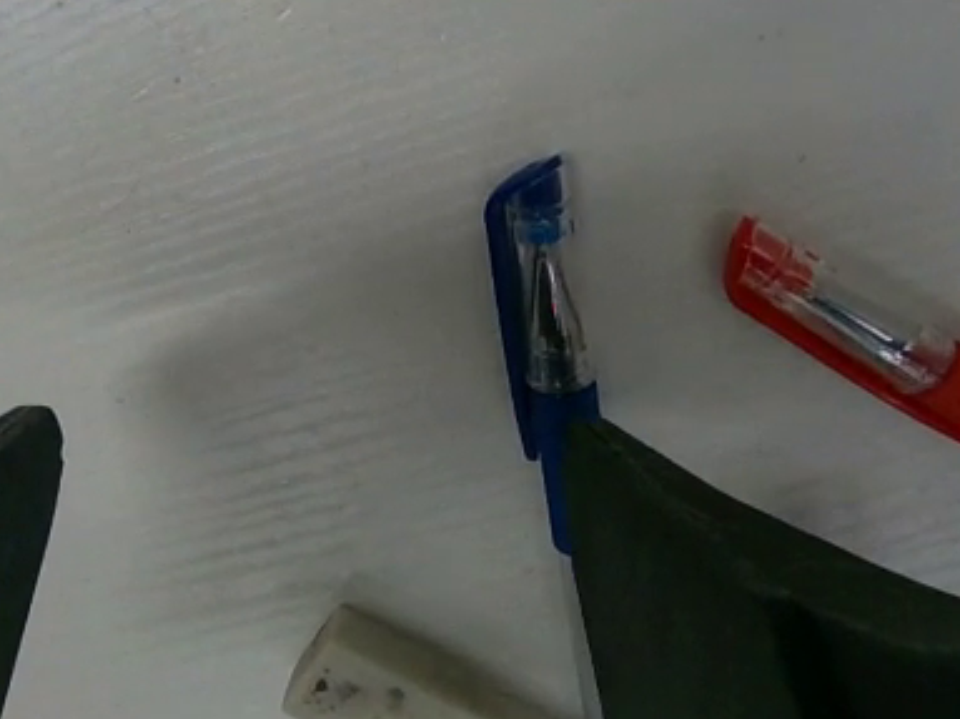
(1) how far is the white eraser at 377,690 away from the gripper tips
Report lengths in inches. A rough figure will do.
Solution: ~2in.
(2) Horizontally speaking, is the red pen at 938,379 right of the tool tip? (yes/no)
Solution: Yes.
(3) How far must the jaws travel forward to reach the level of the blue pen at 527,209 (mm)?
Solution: ~22mm.
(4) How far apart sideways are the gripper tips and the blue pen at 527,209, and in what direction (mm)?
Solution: 33mm right.
